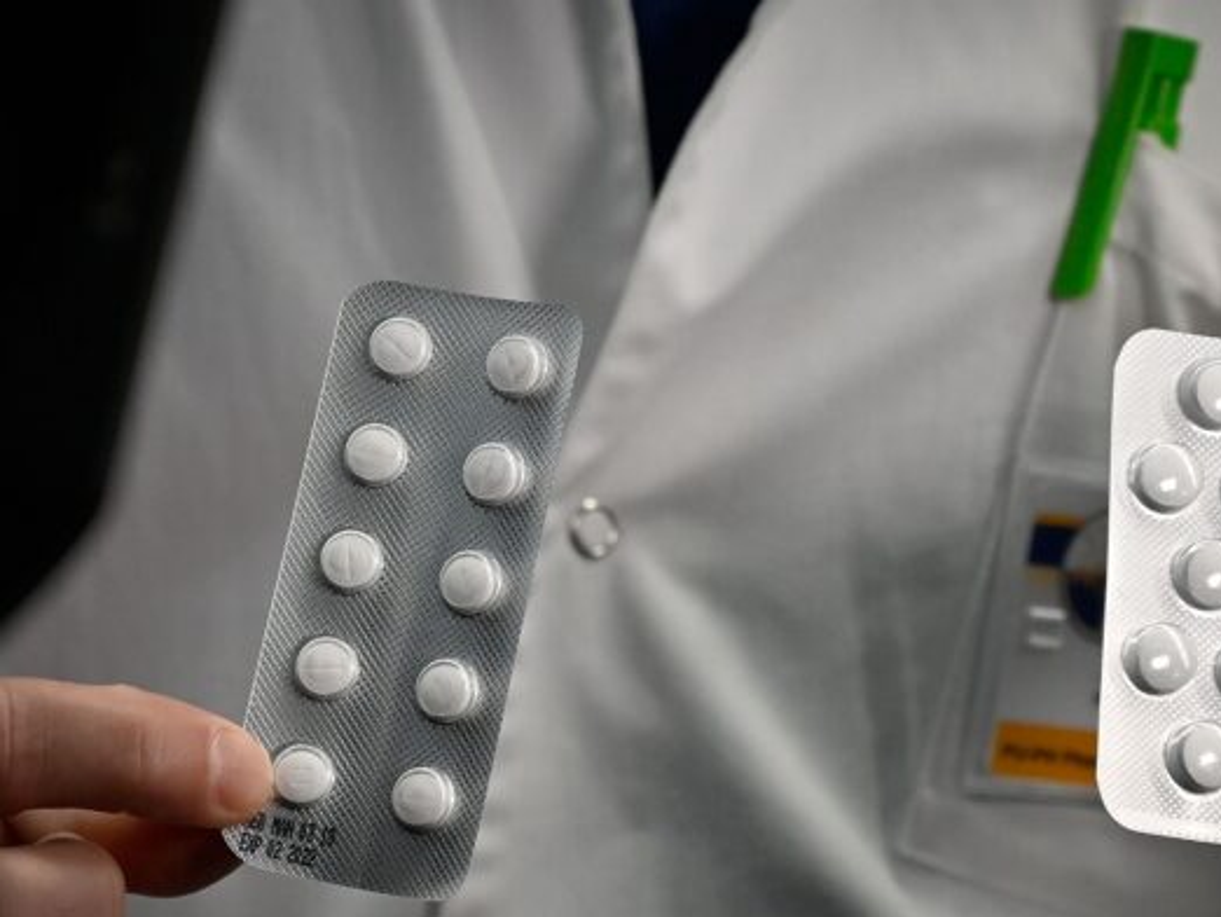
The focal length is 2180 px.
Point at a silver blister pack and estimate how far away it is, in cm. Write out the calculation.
Pixel: (408, 583)
Edge pixels: (342, 883), (468, 298)
Apparent size = sqrt((468 - 342)^2 + (883 - 298)^2) = 598 px
Physical size: about 9.4 cm
Distance from the camera = focal length * physical size / apparent size = 2180 * 9.4 / 598 = 34.3 cm
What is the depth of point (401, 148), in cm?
41.4
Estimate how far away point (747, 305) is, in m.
0.43
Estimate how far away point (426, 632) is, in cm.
34.3
